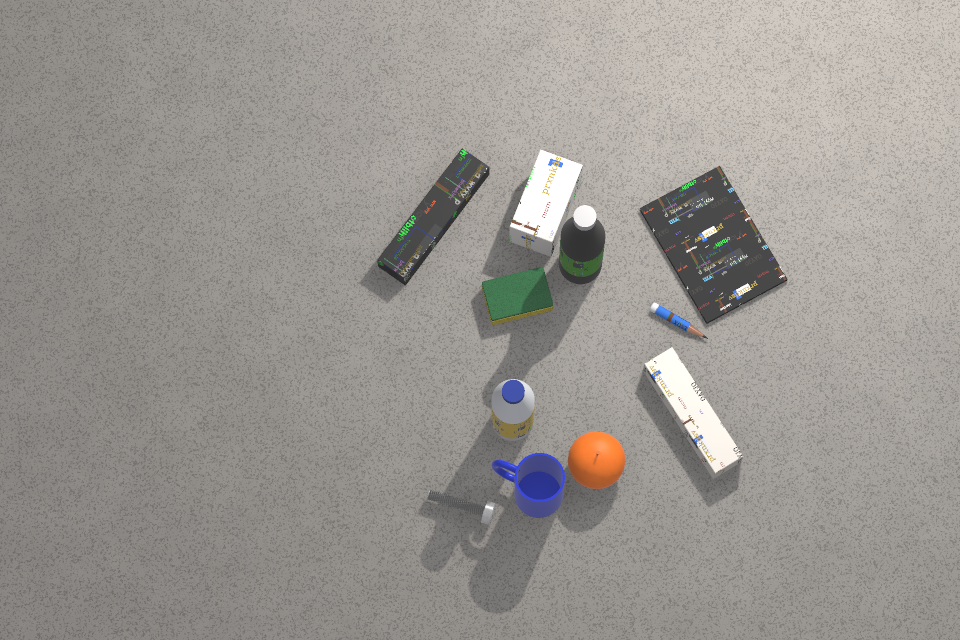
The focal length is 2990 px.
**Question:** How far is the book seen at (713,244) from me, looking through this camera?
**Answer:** Approximately 4.13 m

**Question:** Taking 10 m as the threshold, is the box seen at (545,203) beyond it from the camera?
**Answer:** No

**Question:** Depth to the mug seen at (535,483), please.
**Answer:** Approximately 4.05 m

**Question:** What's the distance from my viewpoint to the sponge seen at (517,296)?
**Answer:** Approximately 4.09 m

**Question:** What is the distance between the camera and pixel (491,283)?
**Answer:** Approximately 4.09 m

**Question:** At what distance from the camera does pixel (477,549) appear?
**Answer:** Approximately 4.03 m

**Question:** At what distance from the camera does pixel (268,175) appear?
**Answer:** Approximately 4.16 m

